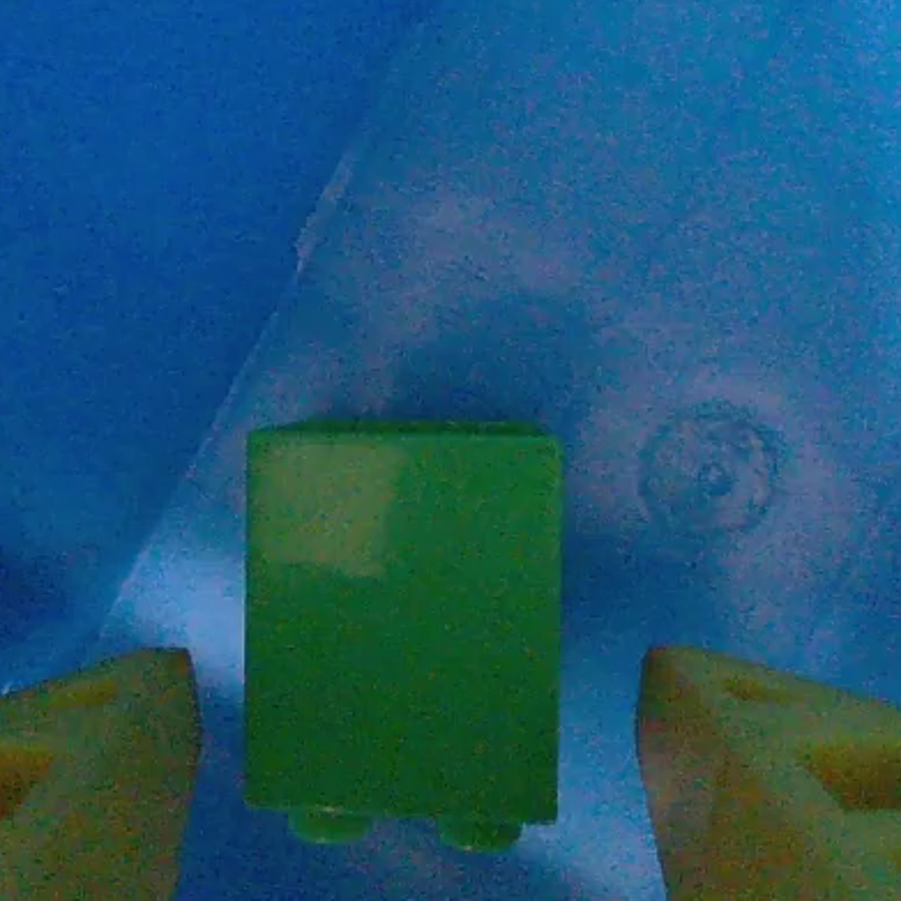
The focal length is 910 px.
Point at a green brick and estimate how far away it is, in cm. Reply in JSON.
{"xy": [399, 614], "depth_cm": 8.7}
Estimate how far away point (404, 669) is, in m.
0.087
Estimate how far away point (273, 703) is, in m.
0.088
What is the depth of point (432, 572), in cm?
8.7
